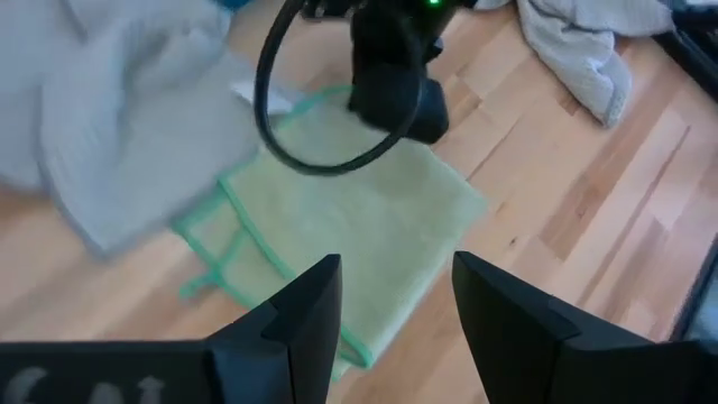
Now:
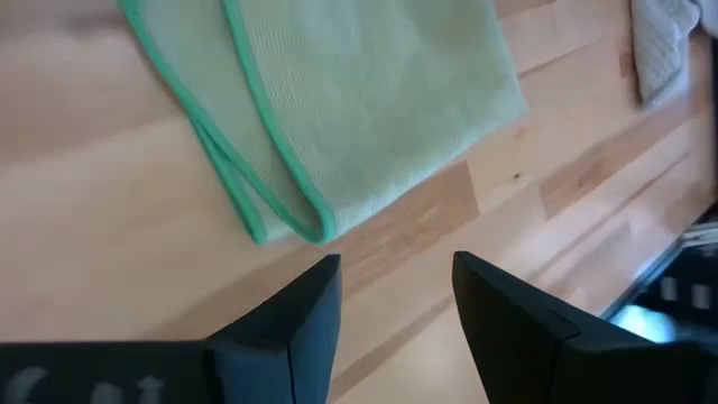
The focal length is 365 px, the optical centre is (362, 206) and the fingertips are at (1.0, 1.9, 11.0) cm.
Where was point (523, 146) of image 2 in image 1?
[508, 216]
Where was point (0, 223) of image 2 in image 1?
out of view
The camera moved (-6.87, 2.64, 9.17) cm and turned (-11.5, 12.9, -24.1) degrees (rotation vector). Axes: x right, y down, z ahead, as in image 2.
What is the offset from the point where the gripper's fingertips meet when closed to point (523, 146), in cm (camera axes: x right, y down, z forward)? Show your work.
Match in image 1: (508, 216)
Lens distortion: small
Without the rotation = (508, 216) rotated by (11.5, -12.9, 24.1) degrees = (420, 185)
Parallax in x = 420 - 523 = -103 px
Pixels from centre = 420 - 362 = 58 px
Depth = (focal length × move right - pixels from centre × move ahead) / parallax = (365 × (-6.87) - 58 × 9.17) / (-103) = (-2507.55 - 531.86) / (-103) = -3039.41 / (-103) = 29.5 cm
Right of the camera = (x - centre x) × depth / focal length = (523 - 362) × 29.5 / 365 = 13.0 cm
Down from the camera = (y - centre y) × depth / focal length = (146 - 206) × 29.5 / 365 = -4.8 cm
From the fingertips = (right, down, depth) - fingertips = (13.0, -4.8, 29.5) - (1.0, 1.9, 11.0) = (12.0, -6.7, 18.5) cm
Between the fingers? no
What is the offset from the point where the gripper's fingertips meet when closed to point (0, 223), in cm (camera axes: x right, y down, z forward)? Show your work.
Match in image 1: out of view, so can't triangulate
Depth by eye ≈ 14.5 cm
Right of the camera ≈ -14.6 cm
Down from the camera ≈ 0.7 cm
From the fingertips = (right, down, depth) - fingertips = (-14.6, 0.7, 14.5) - (1.0, 1.9, 11.0) = (-15.6, -1.2, 3.5) cm
Between the fingers? no
